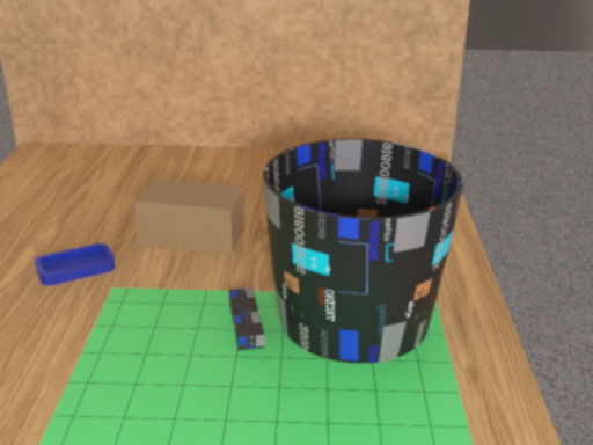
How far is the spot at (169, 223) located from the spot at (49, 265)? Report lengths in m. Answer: 0.162 meters
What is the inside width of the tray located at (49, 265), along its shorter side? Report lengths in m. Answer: 0.041 meters
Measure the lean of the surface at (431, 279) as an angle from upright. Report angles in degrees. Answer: 6°
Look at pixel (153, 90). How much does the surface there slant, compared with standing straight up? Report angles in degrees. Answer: 0°
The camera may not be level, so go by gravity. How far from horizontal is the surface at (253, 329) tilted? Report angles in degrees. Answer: 1°
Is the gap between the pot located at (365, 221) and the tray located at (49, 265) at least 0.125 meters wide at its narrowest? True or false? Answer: true
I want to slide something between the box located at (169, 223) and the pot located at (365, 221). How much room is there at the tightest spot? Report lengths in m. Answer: 0.115 meters
